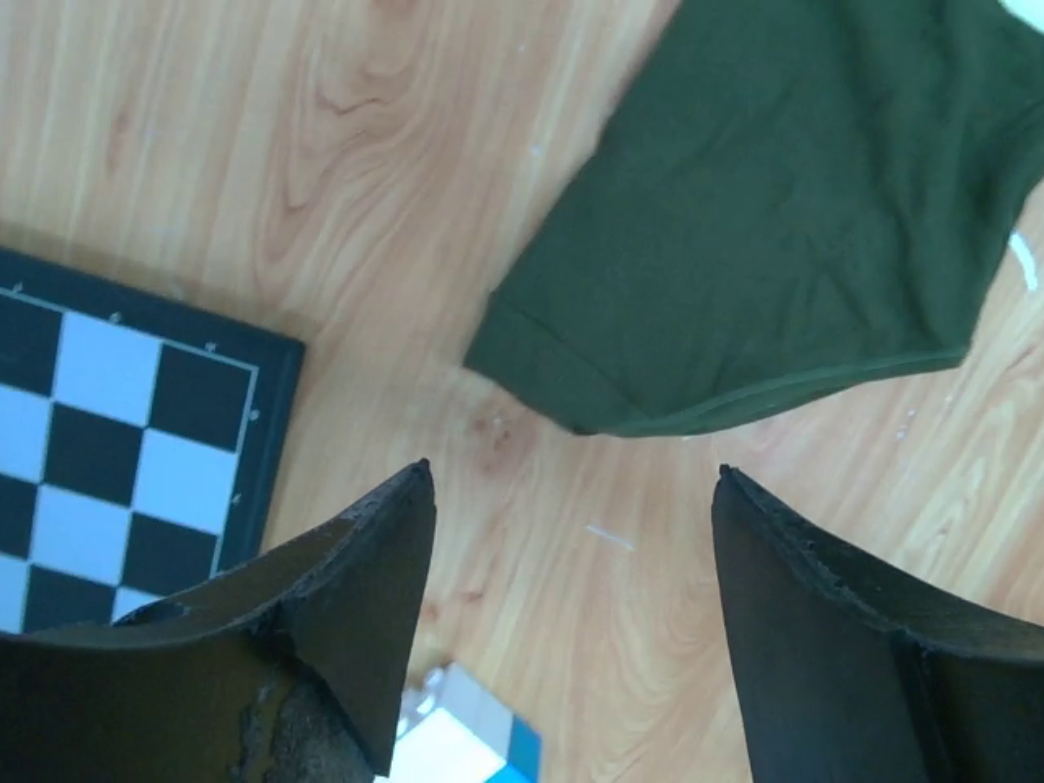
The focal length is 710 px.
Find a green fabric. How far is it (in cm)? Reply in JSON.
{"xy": [757, 265], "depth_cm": 26.1}
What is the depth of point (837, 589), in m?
0.086
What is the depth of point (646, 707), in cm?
32.2
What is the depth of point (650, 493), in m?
0.295
